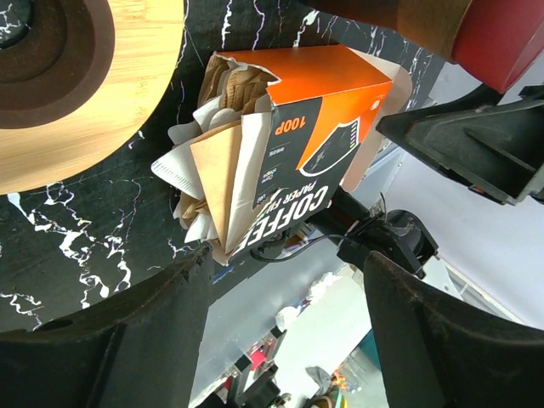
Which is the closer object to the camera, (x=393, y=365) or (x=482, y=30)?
(x=393, y=365)

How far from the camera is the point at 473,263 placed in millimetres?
706

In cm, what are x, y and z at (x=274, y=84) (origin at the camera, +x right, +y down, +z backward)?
(0.1, -6.2, -19.2)

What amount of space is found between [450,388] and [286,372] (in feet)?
7.76

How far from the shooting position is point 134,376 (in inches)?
2.96

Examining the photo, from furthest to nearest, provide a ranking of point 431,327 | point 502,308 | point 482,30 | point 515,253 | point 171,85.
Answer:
point 502,308 → point 515,253 → point 171,85 → point 482,30 → point 431,327

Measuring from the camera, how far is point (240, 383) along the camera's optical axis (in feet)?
2.83

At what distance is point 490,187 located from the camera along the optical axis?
23.2 cm

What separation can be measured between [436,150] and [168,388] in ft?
0.69

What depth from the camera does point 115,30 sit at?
0.434 ft

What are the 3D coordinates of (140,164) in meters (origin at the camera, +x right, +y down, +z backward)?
(-0.077, -0.023, -0.221)

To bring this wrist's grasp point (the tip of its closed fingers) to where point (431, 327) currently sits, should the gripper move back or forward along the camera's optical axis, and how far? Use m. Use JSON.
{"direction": "back", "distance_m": 0.077}

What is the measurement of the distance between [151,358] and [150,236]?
19.9cm

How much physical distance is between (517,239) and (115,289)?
64.7 cm

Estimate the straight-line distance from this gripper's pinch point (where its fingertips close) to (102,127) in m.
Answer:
0.09

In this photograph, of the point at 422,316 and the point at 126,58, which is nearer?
the point at 422,316

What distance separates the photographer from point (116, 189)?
0.22 metres

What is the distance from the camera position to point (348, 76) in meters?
0.24

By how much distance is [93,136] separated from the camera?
0.507ft

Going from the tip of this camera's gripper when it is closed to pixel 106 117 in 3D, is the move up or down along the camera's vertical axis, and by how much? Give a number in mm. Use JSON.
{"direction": "up", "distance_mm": 54}

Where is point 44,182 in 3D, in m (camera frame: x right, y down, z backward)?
(-0.091, -0.009, -0.152)

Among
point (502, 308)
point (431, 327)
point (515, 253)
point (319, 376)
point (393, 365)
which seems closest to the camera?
point (431, 327)

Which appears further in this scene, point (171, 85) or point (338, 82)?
point (338, 82)

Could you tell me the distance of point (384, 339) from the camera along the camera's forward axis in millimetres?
108

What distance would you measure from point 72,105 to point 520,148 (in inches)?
9.77

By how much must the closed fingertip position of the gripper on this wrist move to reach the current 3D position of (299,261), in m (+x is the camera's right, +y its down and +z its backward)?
(0.042, 0.080, -0.483)

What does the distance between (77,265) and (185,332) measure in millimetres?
160
